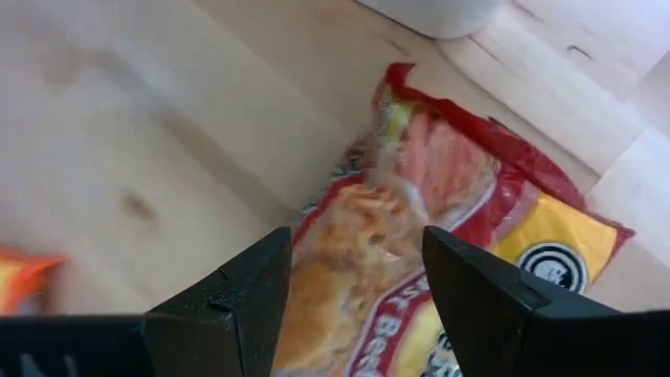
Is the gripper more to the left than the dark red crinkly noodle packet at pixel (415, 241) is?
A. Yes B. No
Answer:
A. Yes
